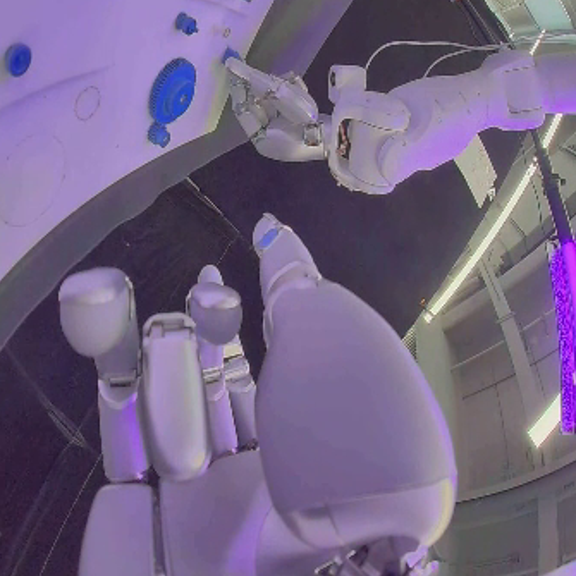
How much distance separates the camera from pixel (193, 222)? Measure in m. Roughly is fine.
0.83
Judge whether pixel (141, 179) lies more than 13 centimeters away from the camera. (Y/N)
Y
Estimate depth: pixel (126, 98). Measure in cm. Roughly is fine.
15
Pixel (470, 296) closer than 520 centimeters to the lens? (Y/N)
Y
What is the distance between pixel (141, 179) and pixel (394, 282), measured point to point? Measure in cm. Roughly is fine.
105
